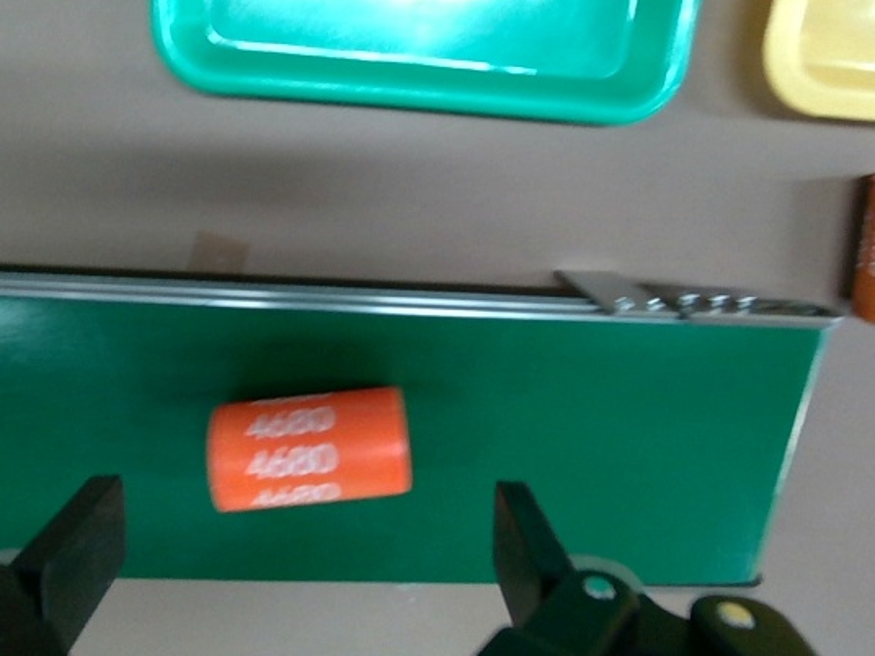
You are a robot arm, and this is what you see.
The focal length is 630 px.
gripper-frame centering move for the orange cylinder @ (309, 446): Left by 0.3 inches, then down by 0.9 inches.
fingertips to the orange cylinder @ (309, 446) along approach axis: 3.5 inches.
